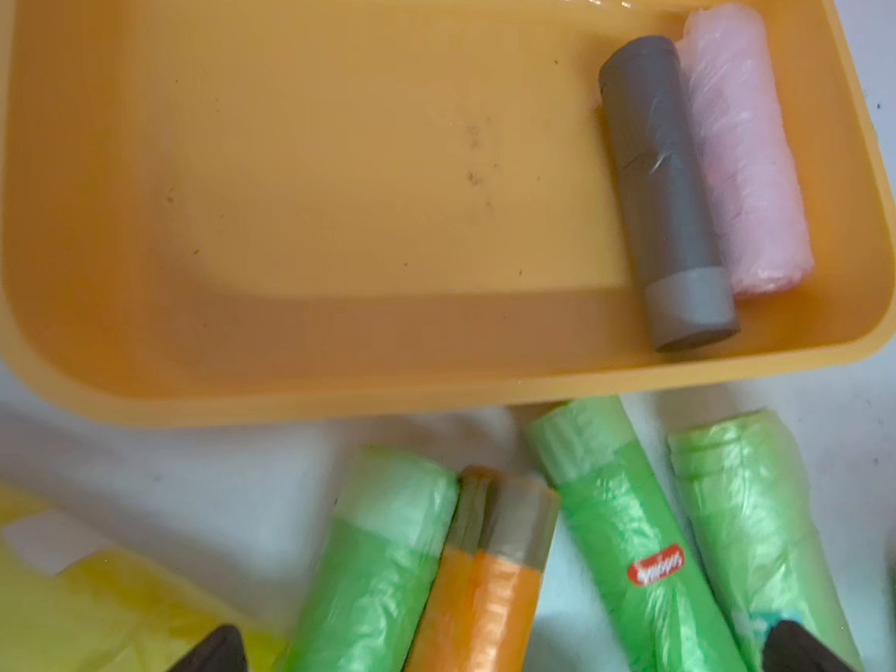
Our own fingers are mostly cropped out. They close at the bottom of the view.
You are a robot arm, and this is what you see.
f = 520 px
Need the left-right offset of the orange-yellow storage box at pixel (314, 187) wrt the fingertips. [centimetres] It's 8.8 centimetres to the left.
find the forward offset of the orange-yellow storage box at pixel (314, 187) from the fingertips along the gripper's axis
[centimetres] 19.8 centimetres forward.
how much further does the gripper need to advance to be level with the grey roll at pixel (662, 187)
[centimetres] Looks like 20.2 centimetres.
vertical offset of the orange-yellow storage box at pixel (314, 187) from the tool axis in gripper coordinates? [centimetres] Move 4.4 centimetres up.
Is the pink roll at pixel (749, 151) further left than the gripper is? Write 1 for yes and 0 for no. 0
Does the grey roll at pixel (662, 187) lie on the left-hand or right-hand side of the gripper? Confirmed: right.
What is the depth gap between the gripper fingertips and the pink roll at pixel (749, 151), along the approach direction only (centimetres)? Roughly 22.2 centimetres.
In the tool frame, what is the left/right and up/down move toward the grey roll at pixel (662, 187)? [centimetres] Aligning the claw with the grey roll at pixel (662, 187) in the end effector's frame takes 8.0 centimetres to the right and 4.4 centimetres up.
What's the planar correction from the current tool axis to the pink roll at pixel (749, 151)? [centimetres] Shift 12.9 centimetres to the right and 5.7 centimetres up.
